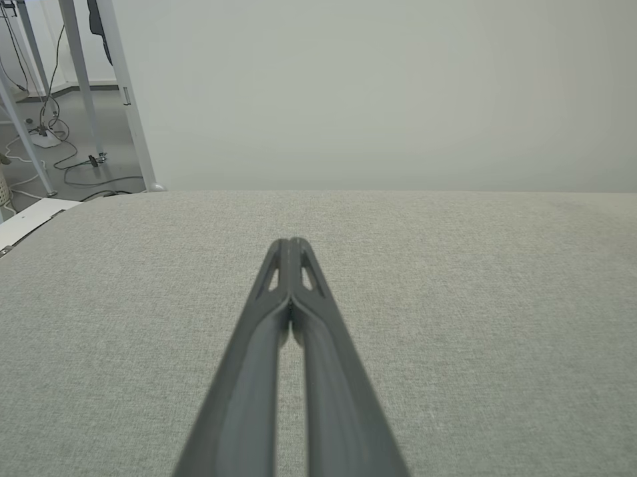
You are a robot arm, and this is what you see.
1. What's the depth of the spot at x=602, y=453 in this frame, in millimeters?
about 206mm
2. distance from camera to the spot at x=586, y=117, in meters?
about 0.628m
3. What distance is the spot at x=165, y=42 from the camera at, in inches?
about 21.0in
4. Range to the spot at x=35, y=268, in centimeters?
about 31.0cm
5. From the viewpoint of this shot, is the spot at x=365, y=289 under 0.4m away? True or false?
true
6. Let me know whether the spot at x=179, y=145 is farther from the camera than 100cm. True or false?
false
